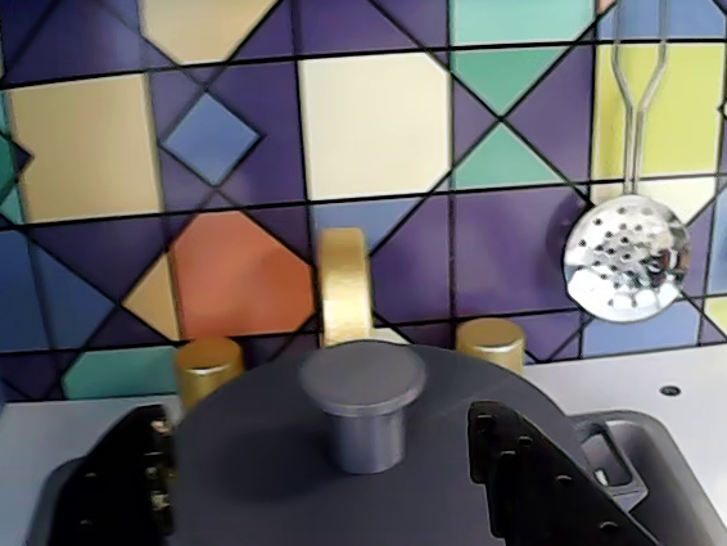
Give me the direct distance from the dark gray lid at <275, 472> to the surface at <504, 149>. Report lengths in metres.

Approximately 0.183 metres.

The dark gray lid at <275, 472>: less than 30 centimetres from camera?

Yep.

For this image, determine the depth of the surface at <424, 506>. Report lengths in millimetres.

Approximately 175 millimetres.

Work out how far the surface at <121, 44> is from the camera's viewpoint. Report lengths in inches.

Approximately 12.1 inches.

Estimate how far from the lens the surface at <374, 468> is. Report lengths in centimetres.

Approximately 18.5 centimetres.

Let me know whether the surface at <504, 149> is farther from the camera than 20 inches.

Nope.

